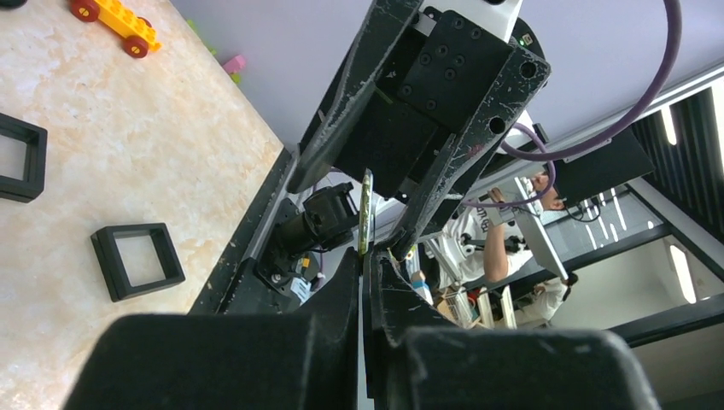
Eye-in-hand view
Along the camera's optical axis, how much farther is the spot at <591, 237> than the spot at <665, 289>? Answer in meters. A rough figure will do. Close to 0.6 m.
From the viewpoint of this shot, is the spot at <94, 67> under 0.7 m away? yes
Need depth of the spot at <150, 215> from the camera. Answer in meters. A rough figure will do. Around 0.4 m.
